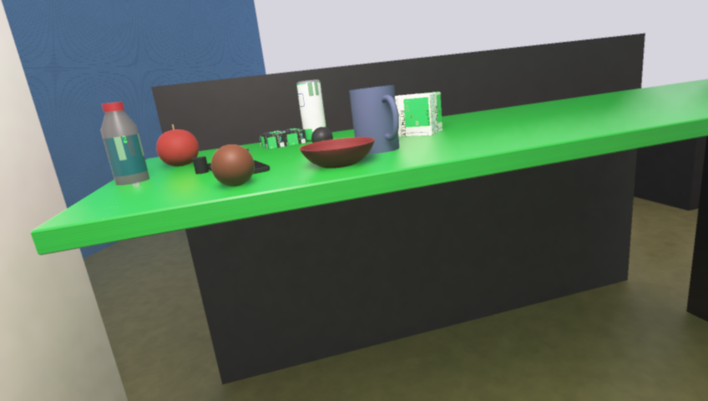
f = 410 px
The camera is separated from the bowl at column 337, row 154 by 57 cm.
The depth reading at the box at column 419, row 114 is 82 cm.
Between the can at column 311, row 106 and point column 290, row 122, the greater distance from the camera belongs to point column 290, row 122.
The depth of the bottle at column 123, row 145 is 66 cm.
